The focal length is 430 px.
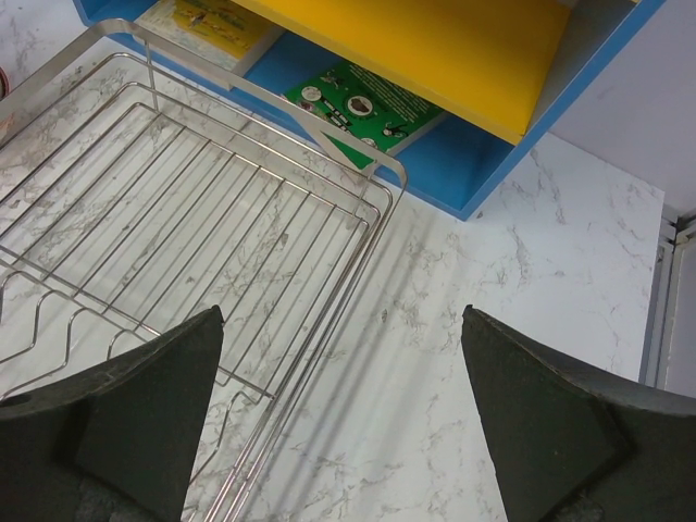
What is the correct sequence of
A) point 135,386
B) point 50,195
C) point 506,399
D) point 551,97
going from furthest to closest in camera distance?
point 50,195, point 551,97, point 506,399, point 135,386

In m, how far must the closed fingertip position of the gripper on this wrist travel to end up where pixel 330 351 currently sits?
0.263

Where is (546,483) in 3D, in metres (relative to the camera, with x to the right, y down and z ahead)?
(0.042, 0.047, 0.089)

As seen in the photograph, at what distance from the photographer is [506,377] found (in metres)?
0.110

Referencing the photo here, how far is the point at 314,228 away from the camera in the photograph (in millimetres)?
451

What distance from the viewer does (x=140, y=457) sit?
9.1 cm

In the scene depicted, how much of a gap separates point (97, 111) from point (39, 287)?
203 mm

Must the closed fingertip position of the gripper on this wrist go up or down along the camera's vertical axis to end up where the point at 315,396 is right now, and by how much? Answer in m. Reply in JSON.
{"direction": "down", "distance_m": 0.101}

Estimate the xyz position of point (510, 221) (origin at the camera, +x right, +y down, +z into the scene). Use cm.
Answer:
(19.4, -4.8, 50.0)

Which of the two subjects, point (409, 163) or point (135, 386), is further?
point (409, 163)

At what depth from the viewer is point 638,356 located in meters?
0.461

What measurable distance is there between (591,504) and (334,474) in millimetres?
326

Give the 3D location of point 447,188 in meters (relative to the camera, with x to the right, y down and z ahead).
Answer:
(0.116, -0.084, 0.487)

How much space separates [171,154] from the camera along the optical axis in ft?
1.492

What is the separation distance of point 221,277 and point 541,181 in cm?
40.3

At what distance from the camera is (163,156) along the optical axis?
45.3 centimetres

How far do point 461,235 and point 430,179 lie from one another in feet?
0.239

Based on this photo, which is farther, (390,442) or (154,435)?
(390,442)

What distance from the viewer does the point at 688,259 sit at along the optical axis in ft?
1.789

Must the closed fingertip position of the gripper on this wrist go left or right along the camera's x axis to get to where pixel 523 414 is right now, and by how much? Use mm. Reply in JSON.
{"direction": "right", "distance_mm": 44}

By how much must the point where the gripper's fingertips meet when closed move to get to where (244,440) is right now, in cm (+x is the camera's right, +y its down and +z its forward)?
(-8.5, 13.2, 21.2)

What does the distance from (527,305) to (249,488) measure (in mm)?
330

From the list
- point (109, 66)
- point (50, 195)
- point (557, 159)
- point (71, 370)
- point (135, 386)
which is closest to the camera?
point (135, 386)

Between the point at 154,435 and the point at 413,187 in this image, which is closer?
the point at 154,435

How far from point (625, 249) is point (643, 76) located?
196 mm

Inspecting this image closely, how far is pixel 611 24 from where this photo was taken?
28.0cm

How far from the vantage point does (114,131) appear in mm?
454
